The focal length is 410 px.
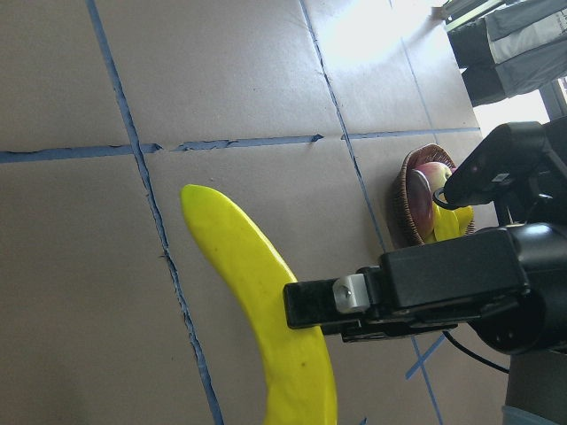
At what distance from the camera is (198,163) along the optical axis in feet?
1.512

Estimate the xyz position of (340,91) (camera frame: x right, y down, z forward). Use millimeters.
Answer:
(100, -218, 729)

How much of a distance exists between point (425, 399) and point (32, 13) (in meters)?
0.720

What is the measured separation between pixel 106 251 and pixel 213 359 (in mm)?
148

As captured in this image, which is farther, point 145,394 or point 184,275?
point 184,275

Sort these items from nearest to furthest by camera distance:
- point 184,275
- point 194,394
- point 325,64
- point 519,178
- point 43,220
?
point 519,178 → point 43,220 → point 194,394 → point 184,275 → point 325,64

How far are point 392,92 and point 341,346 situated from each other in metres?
0.576

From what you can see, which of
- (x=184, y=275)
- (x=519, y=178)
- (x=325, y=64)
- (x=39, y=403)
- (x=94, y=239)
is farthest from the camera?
(x=325, y=64)

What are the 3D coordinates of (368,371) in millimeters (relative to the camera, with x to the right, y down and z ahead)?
(119, 219, 575)

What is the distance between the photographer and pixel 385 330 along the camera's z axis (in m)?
0.224

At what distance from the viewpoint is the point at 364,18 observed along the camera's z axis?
34.97 inches

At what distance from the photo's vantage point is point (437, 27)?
4.133 ft

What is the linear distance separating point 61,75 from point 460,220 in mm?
686

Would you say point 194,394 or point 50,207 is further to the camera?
point 194,394

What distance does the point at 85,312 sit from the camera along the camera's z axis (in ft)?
1.106

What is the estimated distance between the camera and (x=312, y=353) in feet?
0.677

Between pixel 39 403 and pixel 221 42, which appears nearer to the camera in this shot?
pixel 39 403

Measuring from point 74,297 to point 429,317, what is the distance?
27.6 centimetres

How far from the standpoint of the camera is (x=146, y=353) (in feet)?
1.191

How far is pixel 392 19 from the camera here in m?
1.010

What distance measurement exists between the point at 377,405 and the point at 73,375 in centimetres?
41.1

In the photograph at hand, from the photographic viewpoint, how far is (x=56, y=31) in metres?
0.383

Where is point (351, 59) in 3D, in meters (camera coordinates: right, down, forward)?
(0.129, -0.298, 0.792)
